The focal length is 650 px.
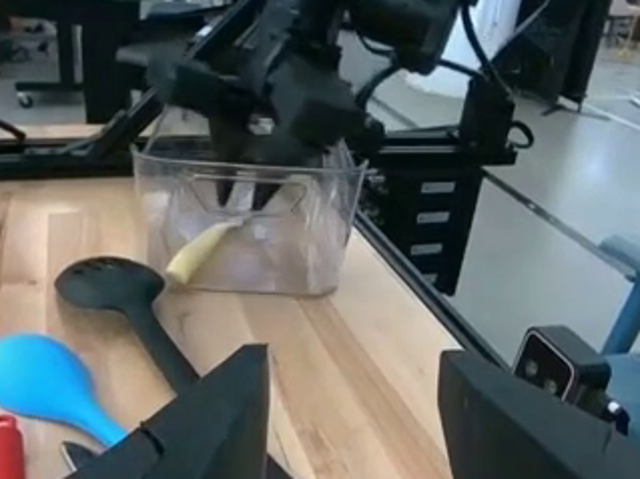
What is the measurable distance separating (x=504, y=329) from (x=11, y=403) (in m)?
1.78

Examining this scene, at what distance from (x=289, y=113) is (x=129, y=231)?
21.6 centimetres

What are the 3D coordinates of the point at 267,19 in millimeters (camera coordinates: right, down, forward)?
(-37, -155, 459)

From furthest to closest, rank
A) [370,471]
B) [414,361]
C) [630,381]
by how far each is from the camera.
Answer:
[630,381] > [414,361] > [370,471]

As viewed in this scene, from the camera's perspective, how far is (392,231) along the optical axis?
2.655 feet

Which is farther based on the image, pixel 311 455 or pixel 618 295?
pixel 618 295

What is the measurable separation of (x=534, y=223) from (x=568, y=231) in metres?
0.14

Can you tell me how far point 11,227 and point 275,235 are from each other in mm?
251

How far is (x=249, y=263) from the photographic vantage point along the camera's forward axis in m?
0.47

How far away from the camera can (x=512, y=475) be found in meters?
0.08

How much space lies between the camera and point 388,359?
43.6 cm

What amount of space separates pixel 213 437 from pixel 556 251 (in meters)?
2.60

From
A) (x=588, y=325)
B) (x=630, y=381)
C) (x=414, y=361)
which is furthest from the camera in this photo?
(x=588, y=325)

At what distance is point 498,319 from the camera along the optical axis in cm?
202.1

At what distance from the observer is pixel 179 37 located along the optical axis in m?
1.01

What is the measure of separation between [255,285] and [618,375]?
441 millimetres

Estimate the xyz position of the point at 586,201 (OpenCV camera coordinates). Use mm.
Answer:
(1216, -172, 3016)

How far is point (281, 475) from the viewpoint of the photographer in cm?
32.6

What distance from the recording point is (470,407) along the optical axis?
92 mm

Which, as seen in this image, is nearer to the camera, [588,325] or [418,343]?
[418,343]

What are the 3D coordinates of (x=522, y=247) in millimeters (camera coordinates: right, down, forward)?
(772, 32, 2513)

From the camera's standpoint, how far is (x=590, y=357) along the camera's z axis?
0.37 m

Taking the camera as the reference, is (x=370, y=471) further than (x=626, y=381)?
No
